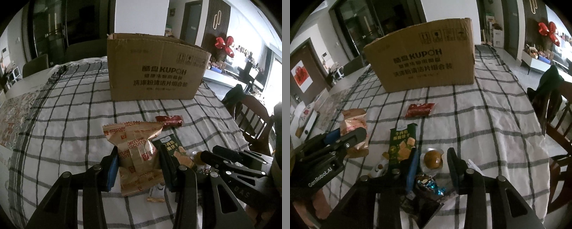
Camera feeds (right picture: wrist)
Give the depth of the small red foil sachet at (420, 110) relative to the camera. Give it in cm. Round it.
19 centimetres
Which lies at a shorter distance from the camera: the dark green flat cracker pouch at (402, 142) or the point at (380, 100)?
the dark green flat cracker pouch at (402, 142)
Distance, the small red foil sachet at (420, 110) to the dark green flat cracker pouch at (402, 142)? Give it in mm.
66 millimetres
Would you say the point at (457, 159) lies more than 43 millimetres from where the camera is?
yes
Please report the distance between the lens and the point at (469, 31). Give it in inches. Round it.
5 inches
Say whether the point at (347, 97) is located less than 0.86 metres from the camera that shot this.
yes
